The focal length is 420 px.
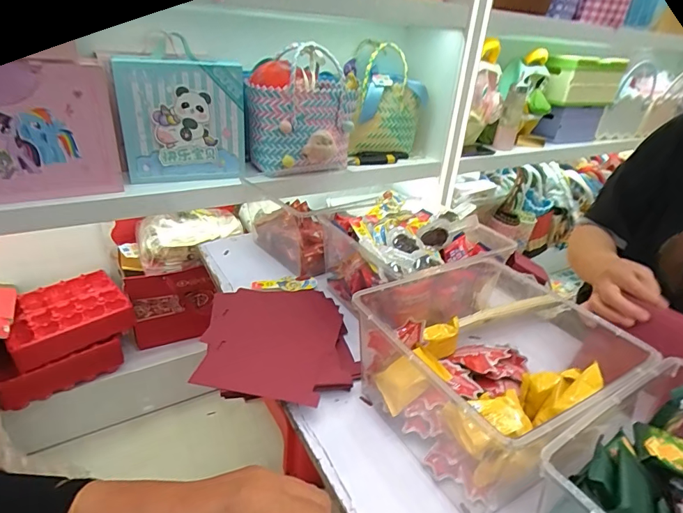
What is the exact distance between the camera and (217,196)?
923 millimetres

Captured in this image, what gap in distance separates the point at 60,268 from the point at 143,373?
360 millimetres

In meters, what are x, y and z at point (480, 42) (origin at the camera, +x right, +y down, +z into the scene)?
(0.372, -0.574, 1.120)

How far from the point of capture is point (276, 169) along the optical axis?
0.977 m

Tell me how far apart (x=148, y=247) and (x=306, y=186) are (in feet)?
1.312

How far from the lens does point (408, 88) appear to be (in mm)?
1152

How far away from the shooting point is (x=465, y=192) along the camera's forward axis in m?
1.358

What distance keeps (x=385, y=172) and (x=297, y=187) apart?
0.267m

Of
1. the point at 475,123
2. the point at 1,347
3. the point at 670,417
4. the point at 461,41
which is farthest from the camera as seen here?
the point at 475,123

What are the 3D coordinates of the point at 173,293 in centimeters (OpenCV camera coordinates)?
(-41.2, 8.9, 102.3)

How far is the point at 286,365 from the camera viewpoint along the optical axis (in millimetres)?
566

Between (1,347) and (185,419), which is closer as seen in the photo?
(1,347)

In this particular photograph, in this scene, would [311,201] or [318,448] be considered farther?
[311,201]

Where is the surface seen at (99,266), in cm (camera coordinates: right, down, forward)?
(-64.2, 2.7, 110.9)

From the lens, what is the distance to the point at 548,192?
5.263 ft

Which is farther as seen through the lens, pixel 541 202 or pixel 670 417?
pixel 541 202

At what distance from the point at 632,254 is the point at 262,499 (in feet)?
2.537

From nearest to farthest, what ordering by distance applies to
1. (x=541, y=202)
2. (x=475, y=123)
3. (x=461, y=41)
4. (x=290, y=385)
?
(x=290, y=385)
(x=461, y=41)
(x=475, y=123)
(x=541, y=202)

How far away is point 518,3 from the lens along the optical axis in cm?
116.3

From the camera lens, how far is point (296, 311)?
68.8 cm

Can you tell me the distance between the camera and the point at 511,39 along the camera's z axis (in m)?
1.272

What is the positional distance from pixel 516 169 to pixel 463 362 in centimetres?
113.8

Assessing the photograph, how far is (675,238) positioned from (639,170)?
14.0 cm
